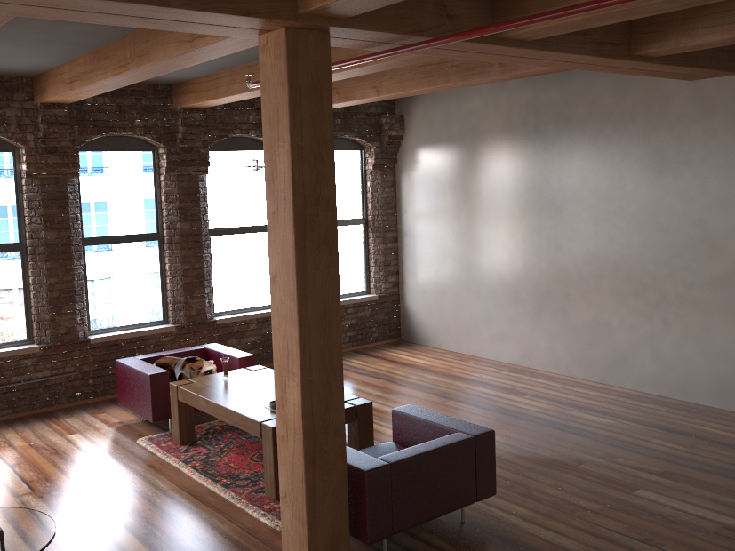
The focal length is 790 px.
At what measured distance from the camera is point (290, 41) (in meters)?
4.16

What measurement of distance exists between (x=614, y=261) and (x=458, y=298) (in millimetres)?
2436

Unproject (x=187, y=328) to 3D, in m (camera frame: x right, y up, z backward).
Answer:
(-2.06, -0.60, -9.12)

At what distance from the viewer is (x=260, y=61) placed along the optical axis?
4.36 meters

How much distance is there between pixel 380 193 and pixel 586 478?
5688 mm

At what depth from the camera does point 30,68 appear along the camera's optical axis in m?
7.31

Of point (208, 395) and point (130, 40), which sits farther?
point (208, 395)

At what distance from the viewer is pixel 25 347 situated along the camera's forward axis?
807cm

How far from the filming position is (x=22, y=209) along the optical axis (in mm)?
8081

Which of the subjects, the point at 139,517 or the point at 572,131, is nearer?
the point at 139,517

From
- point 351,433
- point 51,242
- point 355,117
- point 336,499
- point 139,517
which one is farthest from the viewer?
point 355,117

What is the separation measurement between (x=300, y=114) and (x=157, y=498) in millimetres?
3184

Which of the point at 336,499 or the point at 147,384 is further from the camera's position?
the point at 147,384

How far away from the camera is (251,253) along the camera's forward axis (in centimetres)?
974

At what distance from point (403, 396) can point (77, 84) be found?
4.33 meters

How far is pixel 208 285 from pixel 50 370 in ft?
6.40

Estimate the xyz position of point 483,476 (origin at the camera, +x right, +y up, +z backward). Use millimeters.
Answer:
(758, -1308, -5150)

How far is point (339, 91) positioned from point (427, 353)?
3574 mm

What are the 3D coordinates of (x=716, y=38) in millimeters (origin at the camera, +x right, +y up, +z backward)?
(2377, 1611, -5255)

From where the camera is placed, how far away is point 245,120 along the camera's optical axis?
931 centimetres

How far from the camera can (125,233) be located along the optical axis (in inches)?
346

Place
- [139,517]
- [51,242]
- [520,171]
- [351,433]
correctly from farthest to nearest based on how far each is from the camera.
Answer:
[520,171] → [51,242] → [351,433] → [139,517]

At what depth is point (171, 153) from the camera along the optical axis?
8.80 meters
